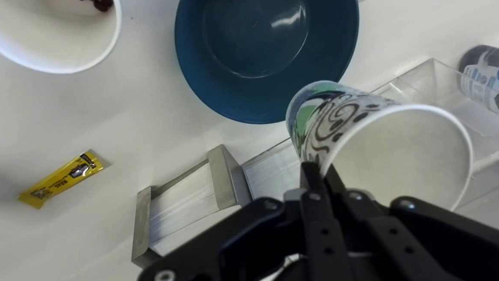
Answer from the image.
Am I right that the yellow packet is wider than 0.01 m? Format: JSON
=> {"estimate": true}
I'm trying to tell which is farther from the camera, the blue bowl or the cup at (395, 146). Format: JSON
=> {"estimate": "blue bowl"}
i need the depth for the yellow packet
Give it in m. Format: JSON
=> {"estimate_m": 0.391}
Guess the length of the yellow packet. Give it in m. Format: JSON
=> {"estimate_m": 0.109}
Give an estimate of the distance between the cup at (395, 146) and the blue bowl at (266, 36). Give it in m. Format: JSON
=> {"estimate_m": 0.216}
